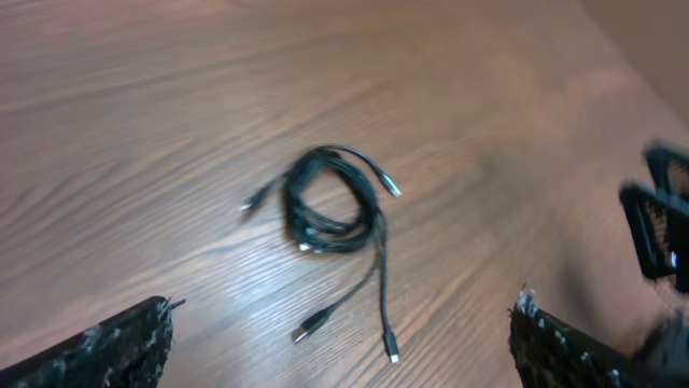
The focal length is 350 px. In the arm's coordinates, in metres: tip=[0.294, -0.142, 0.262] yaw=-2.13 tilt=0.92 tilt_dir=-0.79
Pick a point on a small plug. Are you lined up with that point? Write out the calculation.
Small plug: at (317, 319)
Where the gripper would land if lowered vertically: (262, 343)
Offset right in the image ≈ 0.053 m
Offset up in the image ≈ 0.023 m
Image right, in the arm's axes = (cos(yaw), sin(yaw)) = (cos(-2.13), sin(-2.13)) = (-0.531, -0.848)
Image up, in the arm's axes = (-sin(yaw), cos(yaw)) = (0.848, -0.531)
Move = offset right × image right + offset up × image up = 0.053 × (-0.531, -0.848) + 0.023 × (0.848, -0.531) = (-0.009, -0.057) m
Target = tip + move = (0.294, -0.142) + (-0.009, -0.057) = (0.285, -0.199) m
Length of the move = √((-0.009)² + (-0.057)²) = 0.058 m
Lined up (within 0.02 m)? 0.058 ≥ 0.02, so no
